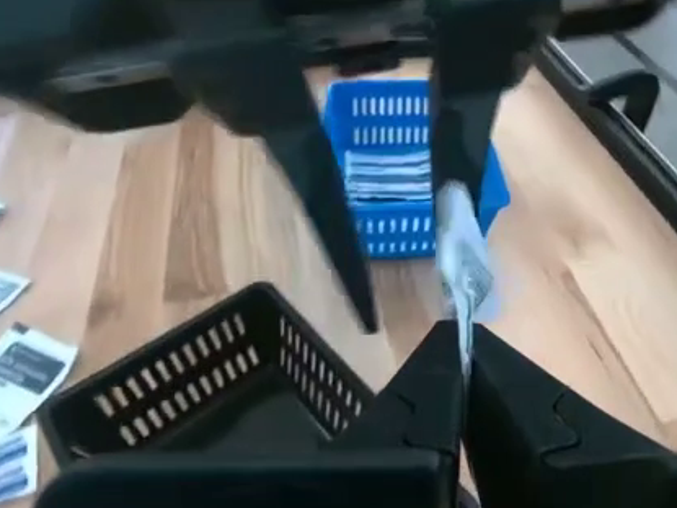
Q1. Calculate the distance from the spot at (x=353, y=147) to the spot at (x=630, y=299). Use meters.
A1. 0.242 m

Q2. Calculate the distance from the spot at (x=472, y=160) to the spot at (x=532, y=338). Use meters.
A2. 0.211 m

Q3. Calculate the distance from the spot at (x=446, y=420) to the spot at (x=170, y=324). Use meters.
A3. 0.294 m

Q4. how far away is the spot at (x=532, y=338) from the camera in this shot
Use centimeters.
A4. 30.4 cm

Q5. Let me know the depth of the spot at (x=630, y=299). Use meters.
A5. 0.318 m

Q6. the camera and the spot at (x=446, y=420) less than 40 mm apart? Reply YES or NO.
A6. NO

